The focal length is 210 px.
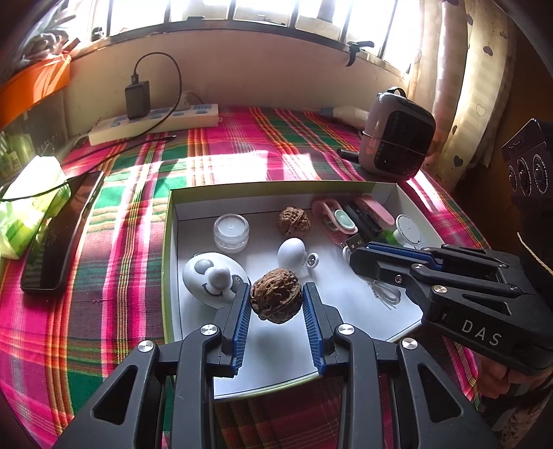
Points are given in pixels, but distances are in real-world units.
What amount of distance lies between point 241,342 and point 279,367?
5.1 cm

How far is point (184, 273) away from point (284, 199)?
0.359 ft

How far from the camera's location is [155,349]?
0.205 feet

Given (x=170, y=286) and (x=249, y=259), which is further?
(x=249, y=259)

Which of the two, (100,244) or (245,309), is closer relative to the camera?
(245,309)

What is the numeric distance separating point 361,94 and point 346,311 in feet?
1.889

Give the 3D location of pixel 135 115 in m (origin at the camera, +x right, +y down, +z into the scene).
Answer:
(-0.251, -0.211, 0.273)

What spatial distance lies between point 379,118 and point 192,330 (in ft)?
1.025

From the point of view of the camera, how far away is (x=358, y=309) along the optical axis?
14.7cm

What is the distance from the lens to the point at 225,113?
0.383 metres

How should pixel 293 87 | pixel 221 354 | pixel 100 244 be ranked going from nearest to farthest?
pixel 221 354
pixel 100 244
pixel 293 87

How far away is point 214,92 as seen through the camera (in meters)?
0.382

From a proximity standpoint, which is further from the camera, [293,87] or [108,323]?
[293,87]

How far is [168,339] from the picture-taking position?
0.084 m

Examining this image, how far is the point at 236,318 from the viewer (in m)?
0.086

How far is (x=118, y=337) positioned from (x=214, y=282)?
3.28 inches

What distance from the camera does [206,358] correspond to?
0.066 metres

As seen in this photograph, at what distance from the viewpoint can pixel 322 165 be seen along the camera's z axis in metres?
0.285

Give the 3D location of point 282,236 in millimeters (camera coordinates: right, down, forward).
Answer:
(5, 1, 181)

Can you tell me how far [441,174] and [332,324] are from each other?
0.969m

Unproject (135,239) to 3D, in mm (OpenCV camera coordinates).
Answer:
(-121, 4, 154)

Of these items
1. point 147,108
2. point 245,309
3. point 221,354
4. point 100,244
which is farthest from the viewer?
point 147,108

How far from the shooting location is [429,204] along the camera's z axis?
0.285m
